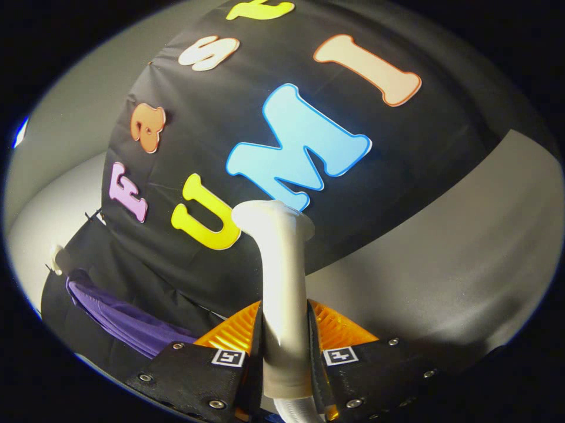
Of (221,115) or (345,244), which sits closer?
(221,115)

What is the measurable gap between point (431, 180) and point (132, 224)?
51.30 inches

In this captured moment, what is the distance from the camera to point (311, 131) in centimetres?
44.3

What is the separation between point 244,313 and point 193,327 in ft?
3.67

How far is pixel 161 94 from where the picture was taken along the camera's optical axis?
0.47 meters

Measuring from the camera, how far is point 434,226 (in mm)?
190

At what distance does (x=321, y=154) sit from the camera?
47.1 cm

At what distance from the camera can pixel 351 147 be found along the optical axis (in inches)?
17.11

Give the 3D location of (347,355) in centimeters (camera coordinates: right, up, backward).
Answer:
(2.8, -7.1, -5.7)

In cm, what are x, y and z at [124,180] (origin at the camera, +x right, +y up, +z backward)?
(-76.8, 18.6, -69.4)

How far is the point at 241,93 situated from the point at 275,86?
3.89 inches

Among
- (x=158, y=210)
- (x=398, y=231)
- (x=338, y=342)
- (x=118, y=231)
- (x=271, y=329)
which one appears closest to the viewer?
(x=338, y=342)

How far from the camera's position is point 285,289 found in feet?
0.38

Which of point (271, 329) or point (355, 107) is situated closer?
point (271, 329)

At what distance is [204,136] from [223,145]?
83 millimetres

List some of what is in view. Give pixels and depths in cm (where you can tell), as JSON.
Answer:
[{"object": "purple garment", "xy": [133, 319]}, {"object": "black cloth wall", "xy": [429, 147], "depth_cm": 35.7}, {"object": "white garment steamer", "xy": [281, 281], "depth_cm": 12.1}, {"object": "plain grey-white wall", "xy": [448, 258]}]

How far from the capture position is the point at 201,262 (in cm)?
82.0

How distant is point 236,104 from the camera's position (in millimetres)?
450
